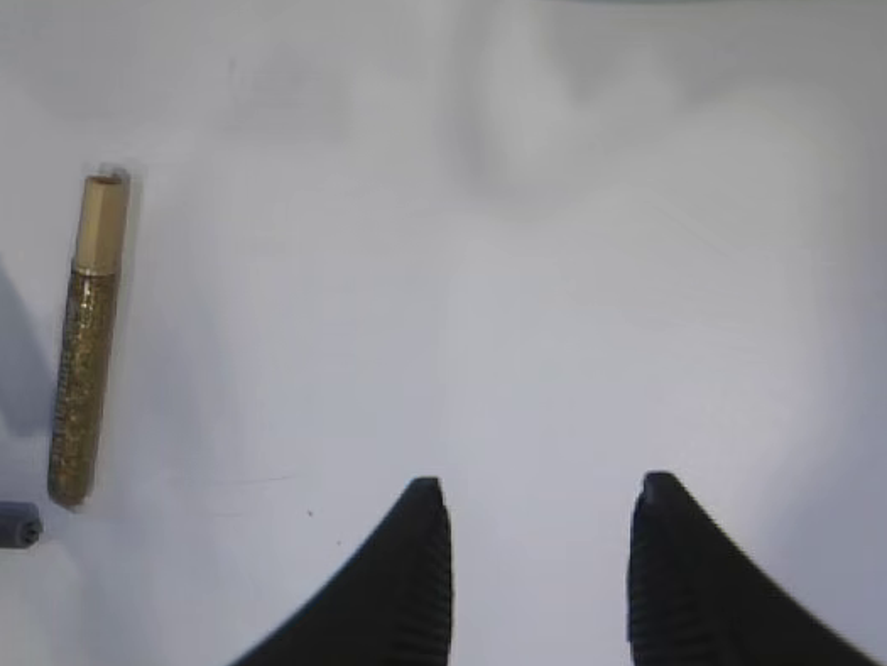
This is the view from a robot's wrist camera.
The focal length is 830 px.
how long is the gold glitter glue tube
13.0 centimetres
